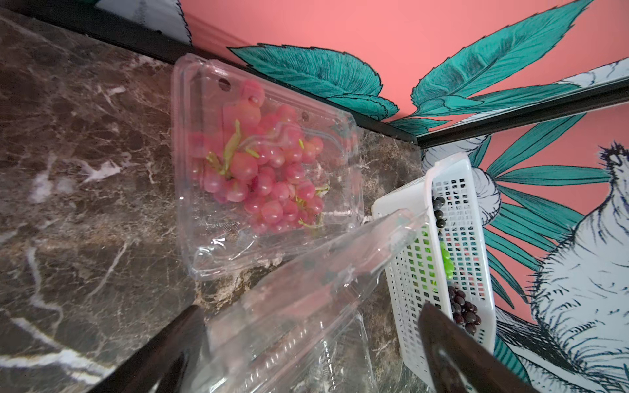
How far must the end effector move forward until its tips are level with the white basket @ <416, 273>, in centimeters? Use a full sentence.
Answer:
Along the gripper's pointing direction, the white basket @ <416, 273> lies ahead of the fingertips by 16.5 centimeters.
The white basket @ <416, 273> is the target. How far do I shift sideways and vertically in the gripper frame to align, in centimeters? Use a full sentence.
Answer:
The sideways and vertical offset from the gripper's axis to the white basket @ <416, 273> is 15.2 centimeters to the right and 15.0 centimeters down.
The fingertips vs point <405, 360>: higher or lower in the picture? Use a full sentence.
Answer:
In the picture, the fingertips appear higher than point <405, 360>.
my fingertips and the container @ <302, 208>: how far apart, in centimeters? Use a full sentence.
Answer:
Distance from the claw tips to the container @ <302, 208> is estimated at 12.6 centimeters.
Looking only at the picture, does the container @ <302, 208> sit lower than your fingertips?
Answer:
No.
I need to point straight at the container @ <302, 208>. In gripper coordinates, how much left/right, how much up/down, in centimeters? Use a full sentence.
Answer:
In the end effector's frame, pointing the fingers straight at the container @ <302, 208> calls for a shift of 0.6 centimeters to the left and 2.4 centimeters down.
